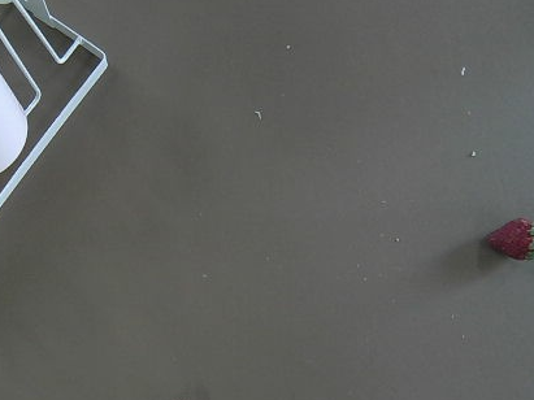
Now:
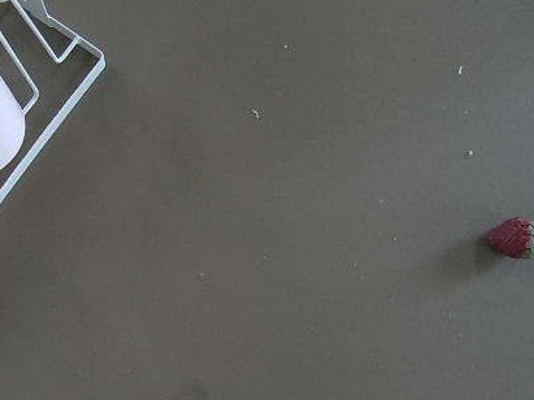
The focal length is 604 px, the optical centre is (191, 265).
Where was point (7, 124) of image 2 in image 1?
[9, 125]
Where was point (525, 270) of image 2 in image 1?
[528, 272]
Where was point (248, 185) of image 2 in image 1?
[251, 186]
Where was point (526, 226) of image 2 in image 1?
[530, 228]
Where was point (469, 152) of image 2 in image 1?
[472, 153]
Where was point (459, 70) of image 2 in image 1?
[462, 71]
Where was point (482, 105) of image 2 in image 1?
[485, 106]
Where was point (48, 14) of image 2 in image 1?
[50, 15]
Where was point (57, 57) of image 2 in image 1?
[59, 58]
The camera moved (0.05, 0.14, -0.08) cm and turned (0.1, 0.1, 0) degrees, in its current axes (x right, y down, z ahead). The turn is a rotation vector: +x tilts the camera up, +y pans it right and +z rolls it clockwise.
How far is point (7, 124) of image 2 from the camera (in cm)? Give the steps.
In image 1: (9, 125)
Lens distortion: small
With the camera's turn undone = (9, 125) rotated by (-0.1, -0.1, 0) degrees = (8, 126)
Parallax in y = 126 - 124 = 2 px, too small to triangulate
Depth ~ 37.1 cm
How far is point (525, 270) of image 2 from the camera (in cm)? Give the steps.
In image 1: (528, 272)
Lens distortion: small
With the camera's turn undone = (528, 272) rotated by (-0.1, -0.1, 0) degrees = (527, 273)
Parallax in y = 273 - 270 = 3 px, too small to triangulate
Depth ~ 48.2 cm
